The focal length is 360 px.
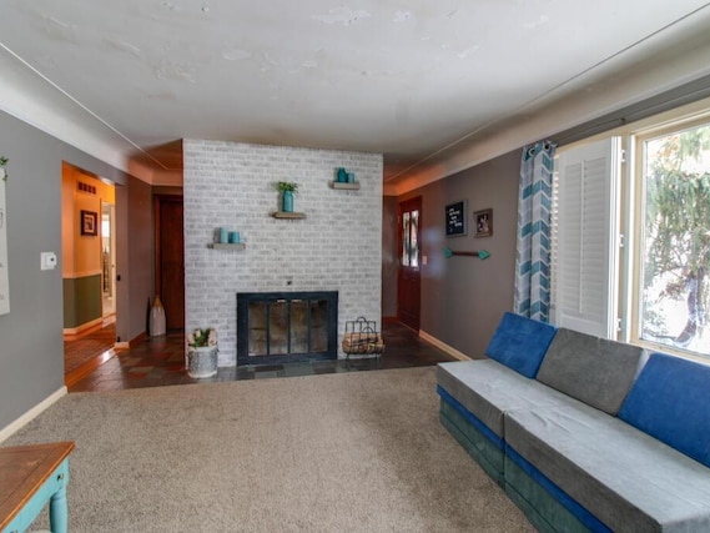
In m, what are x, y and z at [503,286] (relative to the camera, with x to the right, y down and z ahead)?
(1.49, 0.20, 3.60)

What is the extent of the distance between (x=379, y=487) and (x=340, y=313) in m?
2.49

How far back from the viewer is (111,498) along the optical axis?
6.28ft

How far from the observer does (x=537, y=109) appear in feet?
9.58

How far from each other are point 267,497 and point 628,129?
3.13 metres

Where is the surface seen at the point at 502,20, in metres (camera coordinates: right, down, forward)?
(0.73, -1.21, 1.78)

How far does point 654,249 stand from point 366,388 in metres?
2.48

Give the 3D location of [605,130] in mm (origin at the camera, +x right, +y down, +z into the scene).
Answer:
(1768, -958, 2530)

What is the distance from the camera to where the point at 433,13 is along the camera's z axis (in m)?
1.73

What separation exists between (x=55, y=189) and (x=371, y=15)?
306 centimetres

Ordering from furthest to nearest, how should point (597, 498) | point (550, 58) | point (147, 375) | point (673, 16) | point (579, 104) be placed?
point (147, 375) → point (579, 104) → point (550, 58) → point (673, 16) → point (597, 498)

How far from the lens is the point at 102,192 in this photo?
593 cm

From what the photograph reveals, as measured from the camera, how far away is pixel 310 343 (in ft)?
14.1

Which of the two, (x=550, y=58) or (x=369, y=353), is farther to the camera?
(x=369, y=353)

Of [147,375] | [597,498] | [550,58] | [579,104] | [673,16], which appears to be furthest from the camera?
[147,375]

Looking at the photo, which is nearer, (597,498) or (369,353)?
(597,498)

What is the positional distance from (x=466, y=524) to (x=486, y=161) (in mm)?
3343

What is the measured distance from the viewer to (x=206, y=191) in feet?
13.0

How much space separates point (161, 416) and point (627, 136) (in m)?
3.90

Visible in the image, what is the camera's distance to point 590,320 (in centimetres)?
252

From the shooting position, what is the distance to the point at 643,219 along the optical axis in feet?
7.68

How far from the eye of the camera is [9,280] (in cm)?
259

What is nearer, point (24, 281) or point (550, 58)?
point (550, 58)
